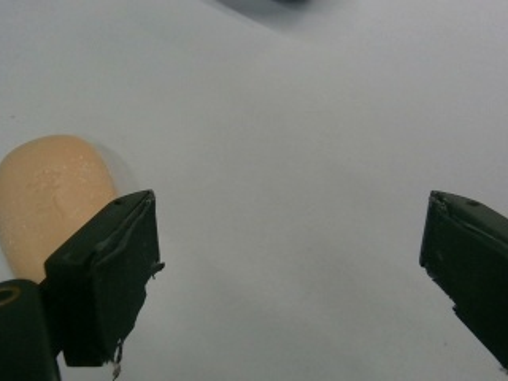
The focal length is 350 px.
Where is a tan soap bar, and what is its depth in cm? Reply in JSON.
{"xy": [53, 183], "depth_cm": 17.4}
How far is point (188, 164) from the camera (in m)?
0.21
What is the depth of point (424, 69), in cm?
27.0
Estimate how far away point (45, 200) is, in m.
0.17
